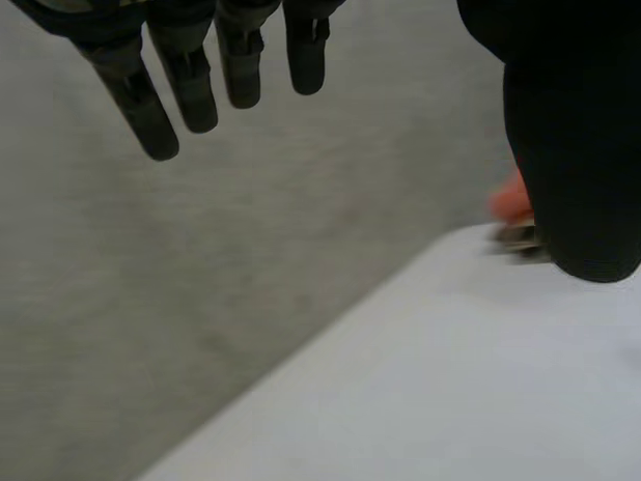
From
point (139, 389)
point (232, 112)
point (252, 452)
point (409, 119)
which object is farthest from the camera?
point (409, 119)

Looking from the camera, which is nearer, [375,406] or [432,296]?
[375,406]

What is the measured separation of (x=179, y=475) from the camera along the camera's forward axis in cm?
54.4

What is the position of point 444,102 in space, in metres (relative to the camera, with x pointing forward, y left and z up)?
(1.032, -0.313, 0.351)

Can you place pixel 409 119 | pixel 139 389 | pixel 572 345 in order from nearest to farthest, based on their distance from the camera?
pixel 572 345 → pixel 139 389 → pixel 409 119

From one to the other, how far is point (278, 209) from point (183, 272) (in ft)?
0.679

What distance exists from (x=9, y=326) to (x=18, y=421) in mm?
126

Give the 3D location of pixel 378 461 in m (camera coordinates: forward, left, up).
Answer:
(0.392, -0.056, -0.216)

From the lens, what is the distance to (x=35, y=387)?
1.779 ft

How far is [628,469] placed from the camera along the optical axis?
0.278 meters

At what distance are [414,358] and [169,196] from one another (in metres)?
0.451

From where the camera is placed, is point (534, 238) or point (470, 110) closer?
point (534, 238)

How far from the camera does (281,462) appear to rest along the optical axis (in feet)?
1.515

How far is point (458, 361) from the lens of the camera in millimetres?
484

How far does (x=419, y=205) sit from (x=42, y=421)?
802 millimetres

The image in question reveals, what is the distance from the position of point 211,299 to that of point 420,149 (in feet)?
1.973

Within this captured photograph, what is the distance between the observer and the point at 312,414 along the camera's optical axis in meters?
0.529

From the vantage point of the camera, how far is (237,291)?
70.3 centimetres

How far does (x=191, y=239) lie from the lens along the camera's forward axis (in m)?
0.672

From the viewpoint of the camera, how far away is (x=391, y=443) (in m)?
0.408

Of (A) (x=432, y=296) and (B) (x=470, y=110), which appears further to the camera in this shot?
(B) (x=470, y=110)

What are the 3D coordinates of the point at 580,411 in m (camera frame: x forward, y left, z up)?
(0.338, -0.219, -0.144)

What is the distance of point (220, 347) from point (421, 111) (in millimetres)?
712
